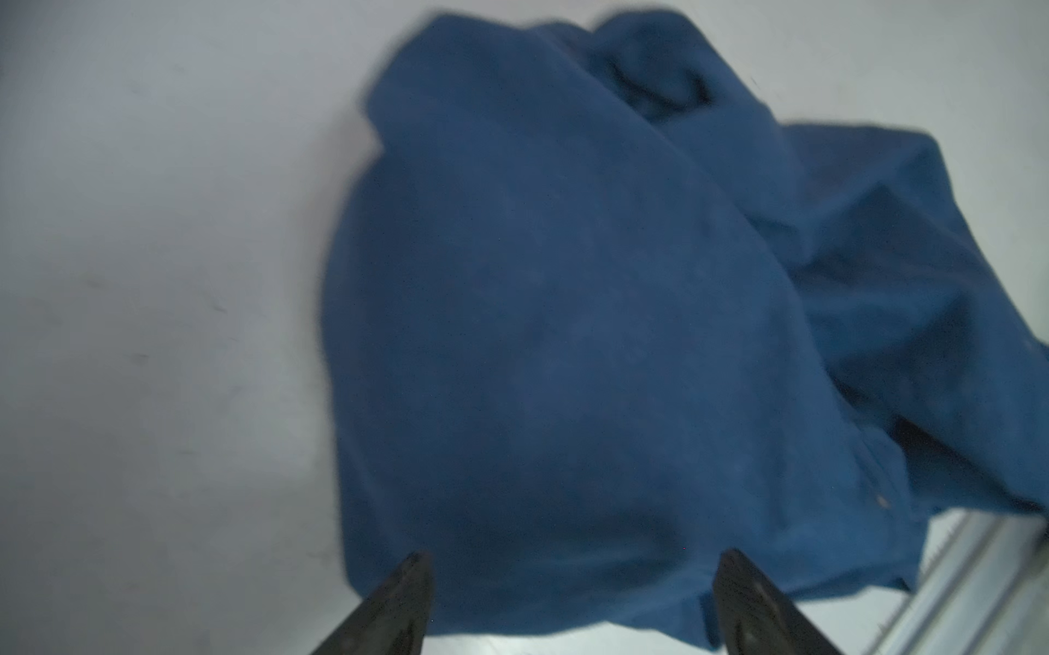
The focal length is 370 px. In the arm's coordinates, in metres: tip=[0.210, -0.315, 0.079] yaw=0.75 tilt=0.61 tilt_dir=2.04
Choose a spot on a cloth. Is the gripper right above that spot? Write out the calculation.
Cloth: at (567, 317)
Where the gripper would land: (514, 484)
Gap right in the image ≈ 0.009 m
Gap up in the image ≈ 0.059 m
Image right, in the arm's axes = (cos(yaw), sin(yaw)) = (cos(0.75), sin(0.75)) = (0.732, 0.682)
Image up, in the arm's axes = (-sin(yaw), cos(yaw)) = (-0.682, 0.732)
Move = gap right · image right + gap up · image up = 0.009 · (0.732, 0.682) + 0.059 · (-0.682, 0.732) = (-0.034, 0.049) m
Goal = tip + move = (0.210, -0.315) + (-0.034, 0.049) = (0.176, -0.266) m
Distance to move = √((-0.034)² + 0.049²) = 0.060 m
Lined up (within 0.02 m)? 0.060 ≥ 0.02, so no
